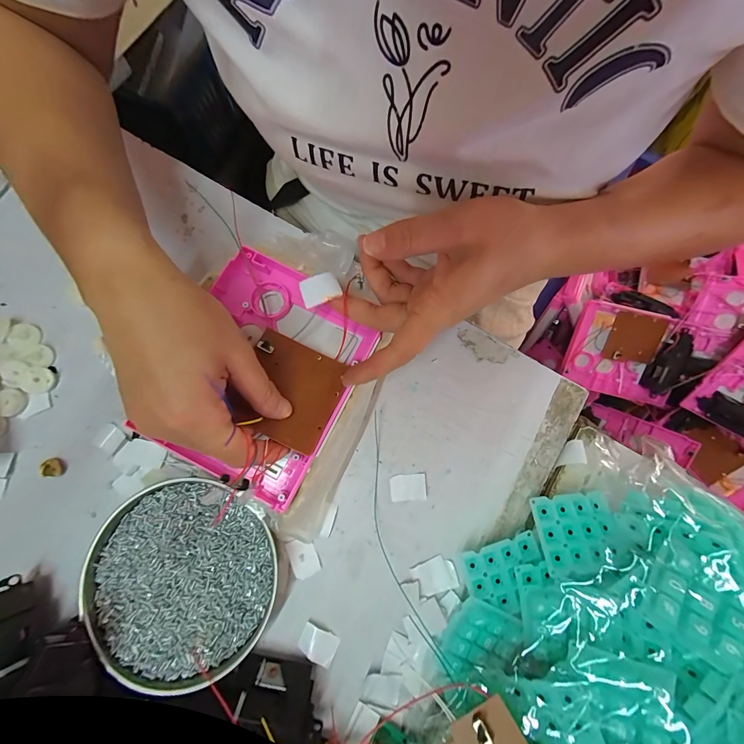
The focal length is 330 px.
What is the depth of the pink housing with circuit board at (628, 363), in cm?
50.7
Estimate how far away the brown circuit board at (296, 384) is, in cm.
24.2
